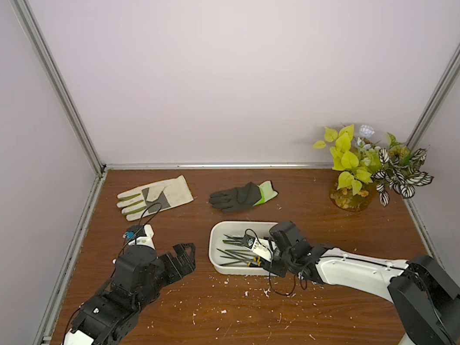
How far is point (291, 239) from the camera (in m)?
0.72
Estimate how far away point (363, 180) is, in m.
0.91
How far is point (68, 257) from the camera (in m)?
1.05
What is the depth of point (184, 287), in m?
0.93
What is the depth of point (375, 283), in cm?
53.6
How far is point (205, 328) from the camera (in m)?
0.86
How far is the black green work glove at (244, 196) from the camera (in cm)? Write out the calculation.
Actual span ~ 24.1 cm
Edge pixels: (212, 204), (276, 188)
Apparent span = sqrt((276 - 212)**2 + (204 - 188)**2) = 66 px
Focal length ~ 310 px
Distance = focal length * actual span / apparent span = 310 * 24.1 / 66 = 113.2 cm
